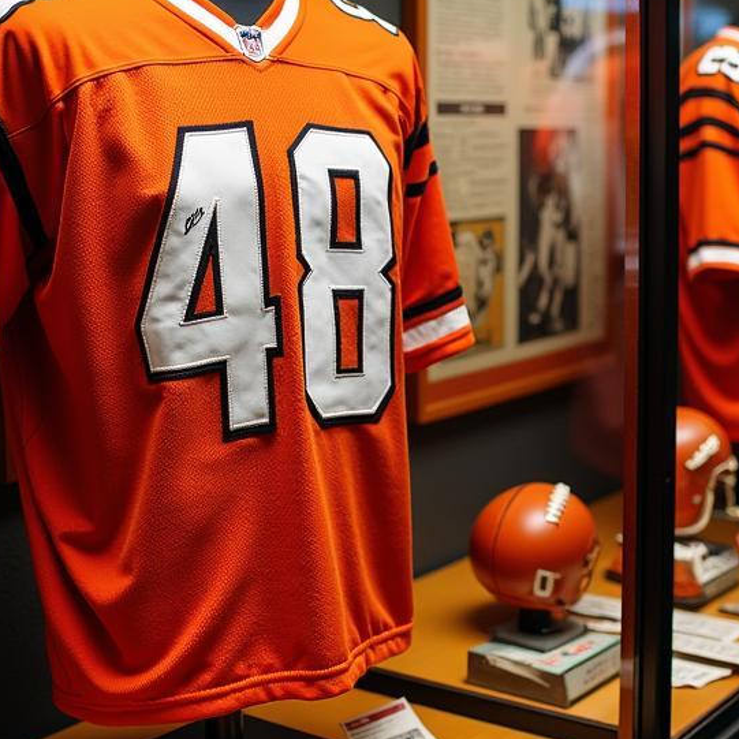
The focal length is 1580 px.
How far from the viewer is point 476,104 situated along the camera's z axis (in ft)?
8.07

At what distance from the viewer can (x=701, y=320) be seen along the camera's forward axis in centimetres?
260

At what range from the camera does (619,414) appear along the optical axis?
6.63 feet

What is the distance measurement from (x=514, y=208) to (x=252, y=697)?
49.5 inches

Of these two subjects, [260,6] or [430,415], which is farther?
[430,415]

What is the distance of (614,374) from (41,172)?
3.06ft

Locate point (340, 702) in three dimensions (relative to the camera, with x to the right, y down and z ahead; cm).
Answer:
(-4, 42, 202)

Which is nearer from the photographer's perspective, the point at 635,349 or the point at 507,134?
the point at 635,349

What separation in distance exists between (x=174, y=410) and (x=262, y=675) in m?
0.27

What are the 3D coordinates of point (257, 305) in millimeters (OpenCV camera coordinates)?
(-105, -60, 1483)

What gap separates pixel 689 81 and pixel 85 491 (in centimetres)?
145

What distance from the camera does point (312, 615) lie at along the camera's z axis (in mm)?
1526

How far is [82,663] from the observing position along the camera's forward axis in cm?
146

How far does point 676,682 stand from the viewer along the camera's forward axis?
2063 millimetres

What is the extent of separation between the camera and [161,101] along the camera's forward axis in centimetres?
143

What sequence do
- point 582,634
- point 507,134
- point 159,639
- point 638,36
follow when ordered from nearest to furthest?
1. point 159,639
2. point 638,36
3. point 582,634
4. point 507,134

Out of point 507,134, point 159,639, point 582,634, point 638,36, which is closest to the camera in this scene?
point 159,639

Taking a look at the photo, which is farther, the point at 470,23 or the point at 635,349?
the point at 470,23

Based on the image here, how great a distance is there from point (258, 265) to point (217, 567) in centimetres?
28

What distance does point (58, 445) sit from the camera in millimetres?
1483

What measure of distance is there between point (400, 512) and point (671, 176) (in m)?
0.49

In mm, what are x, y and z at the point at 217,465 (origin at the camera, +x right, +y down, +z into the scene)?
(-141, 89, 1465)

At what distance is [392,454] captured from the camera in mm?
1648
